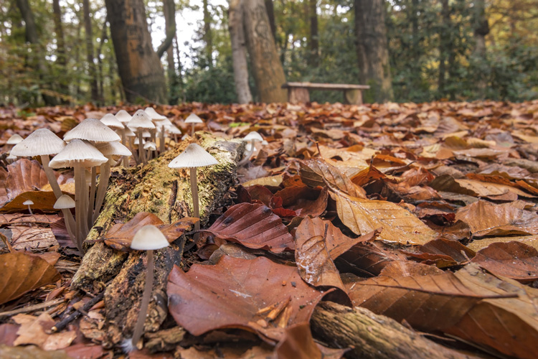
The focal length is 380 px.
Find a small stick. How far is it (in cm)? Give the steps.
Position in the image: (77, 313)
Endpoints: (51, 331), (104, 293)
Span in pixels = √((104 − 51)² + (331 − 293)²) = 65 px
Actual span ≈ 3.2 cm
Depth = focal length × actual span ÷ span in pixels = 380 × 3.2 ÷ 65 = 18.7 cm
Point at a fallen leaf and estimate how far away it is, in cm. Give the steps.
Position in the image: (239, 296)
Endpoints: (168, 294), (320, 297)
Span in pixels = √((320 − 168)² + (297 − 294)²) = 152 px
Actual span ≈ 7.4 cm
Depth = focal length × actual span ÷ span in pixels = 380 × 7.4 ÷ 152 = 18.5 cm
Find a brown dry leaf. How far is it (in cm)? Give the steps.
Position in the image: (417, 299)
Endpoints: (348, 293), (498, 296)
Span in pixels = √((498 − 348)² + (296 − 293)²) = 150 px
Actual span ≈ 7.1 cm
Depth = focal length × actual span ÷ span in pixels = 380 × 7.1 ÷ 150 = 18.0 cm
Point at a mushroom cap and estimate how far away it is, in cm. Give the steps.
Position in the image: (78, 155)
Endpoints: (50, 160), (101, 153)
Span in pixels = √((101 − 50)² + (160 − 153)²) = 51 px
Actual span ≈ 3.0 cm
Depth = focal length × actual span ÷ span in pixels = 380 × 3.0 ÷ 51 = 22.4 cm
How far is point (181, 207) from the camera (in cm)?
26.8
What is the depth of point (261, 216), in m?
0.250
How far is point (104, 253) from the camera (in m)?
0.220
